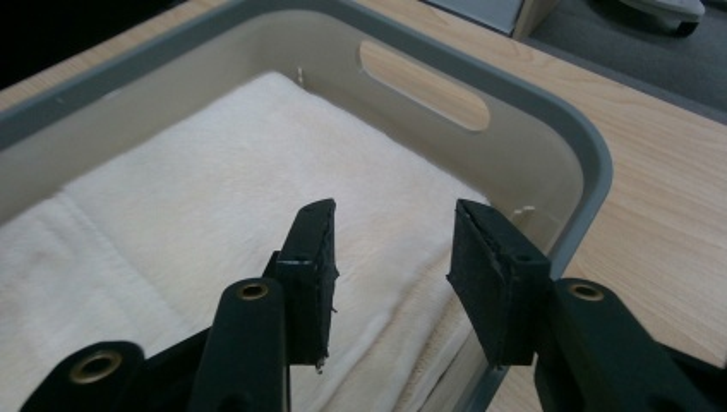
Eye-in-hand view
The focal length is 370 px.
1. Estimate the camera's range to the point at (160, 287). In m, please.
Close to 0.13 m.
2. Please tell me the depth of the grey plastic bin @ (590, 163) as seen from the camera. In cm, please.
Maybe 14 cm.
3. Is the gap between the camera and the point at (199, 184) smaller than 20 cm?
Yes
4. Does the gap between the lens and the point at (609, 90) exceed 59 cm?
No
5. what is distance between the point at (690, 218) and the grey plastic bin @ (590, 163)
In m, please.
Around 0.15 m, point to point.
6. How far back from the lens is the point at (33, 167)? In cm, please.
It's 15 cm away.
